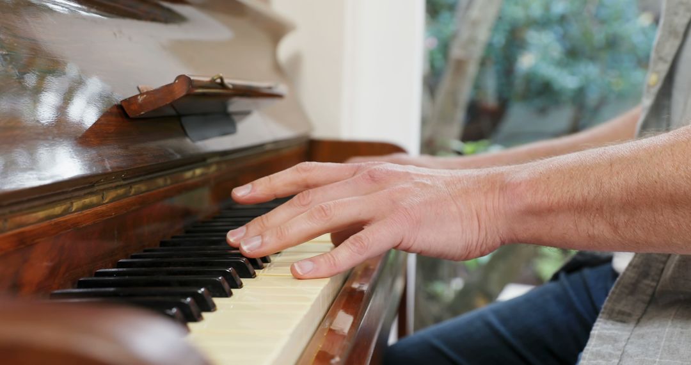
Report the point-to-point distance between the black piano key seen at (130, 292) and pixel (14, 137). (Unit: cm) Leave out the unit.
Answer:
11.1
Compute the depth of the black piano key seen at (130, 292) in camera coordinates. (Unit: cm) Leave out the unit.
Answer:
52.4
For this image, determine the depth of pixel (622, 310). (Unit: cm) Leave out the unit.
Answer:
69.9
Find the distance between pixel (328, 220) and pixel (67, 240). (Unit: cm) Leave out the unit.
Answer:
16.6
does pixel (328, 220) sit further than 100 cm away from the lens
Answer:
No.
Tell me the distance between the camera and pixel (14, 137). (Unit: cm) Leave out the unit.
Answer:
53.0
Compute the depth of pixel (67, 240) in camera coordinates. (Unit: cm) Leave out the unit.
Answer:
56.0
